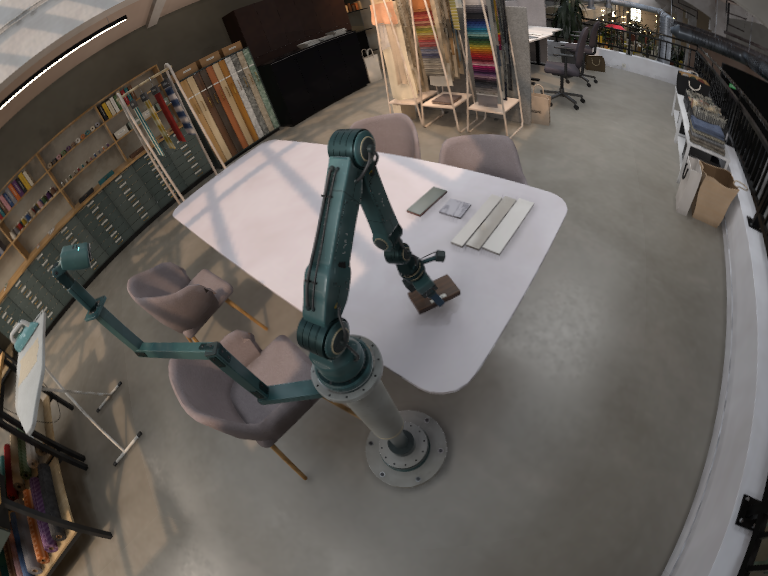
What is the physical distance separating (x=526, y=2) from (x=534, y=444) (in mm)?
6874

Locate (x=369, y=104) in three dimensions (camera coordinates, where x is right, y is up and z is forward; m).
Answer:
(-0.223, 2.816, 4.598)

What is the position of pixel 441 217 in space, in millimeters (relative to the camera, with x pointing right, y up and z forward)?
(231, 284, 1311)

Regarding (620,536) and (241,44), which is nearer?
(620,536)

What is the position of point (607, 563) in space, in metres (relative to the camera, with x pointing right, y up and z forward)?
(0.957, -1.180, 0.848)

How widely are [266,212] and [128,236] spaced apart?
11.430 ft

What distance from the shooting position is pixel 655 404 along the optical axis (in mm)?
1227

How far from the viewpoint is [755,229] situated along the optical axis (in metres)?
1.246

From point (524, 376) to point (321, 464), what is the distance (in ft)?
3.632

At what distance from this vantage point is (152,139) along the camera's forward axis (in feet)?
6.949

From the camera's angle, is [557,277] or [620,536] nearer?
[620,536]

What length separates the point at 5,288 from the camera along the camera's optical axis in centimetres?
233.6

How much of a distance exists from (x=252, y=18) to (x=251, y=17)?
0.024 m

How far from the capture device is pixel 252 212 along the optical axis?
169.9cm

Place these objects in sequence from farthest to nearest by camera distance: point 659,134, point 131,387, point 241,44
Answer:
point 241,44
point 659,134
point 131,387

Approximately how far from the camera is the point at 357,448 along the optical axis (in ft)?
4.929

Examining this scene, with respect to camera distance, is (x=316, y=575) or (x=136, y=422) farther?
(x=136, y=422)

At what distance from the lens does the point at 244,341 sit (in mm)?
1355

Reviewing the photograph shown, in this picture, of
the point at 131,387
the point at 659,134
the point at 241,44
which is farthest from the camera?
the point at 241,44

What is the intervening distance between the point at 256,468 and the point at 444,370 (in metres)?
1.279

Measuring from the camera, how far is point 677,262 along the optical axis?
168.8 cm

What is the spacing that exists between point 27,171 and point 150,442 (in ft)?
12.912

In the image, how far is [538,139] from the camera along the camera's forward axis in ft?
9.769
